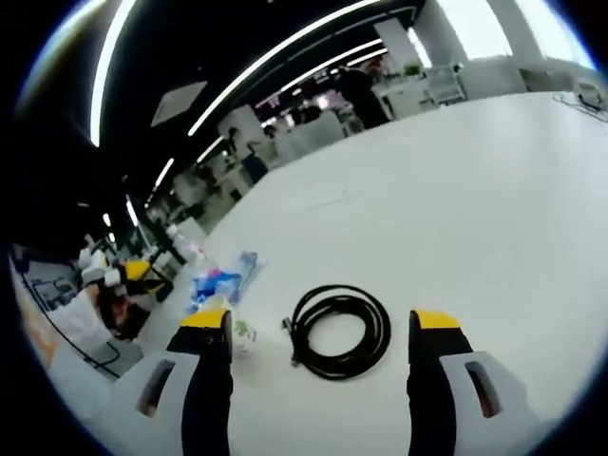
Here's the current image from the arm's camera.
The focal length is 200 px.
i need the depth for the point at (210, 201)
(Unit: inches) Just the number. 177.7
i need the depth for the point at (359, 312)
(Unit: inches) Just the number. 8.2
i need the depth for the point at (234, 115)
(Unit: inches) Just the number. 147.4
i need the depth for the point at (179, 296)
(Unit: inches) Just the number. 19.8
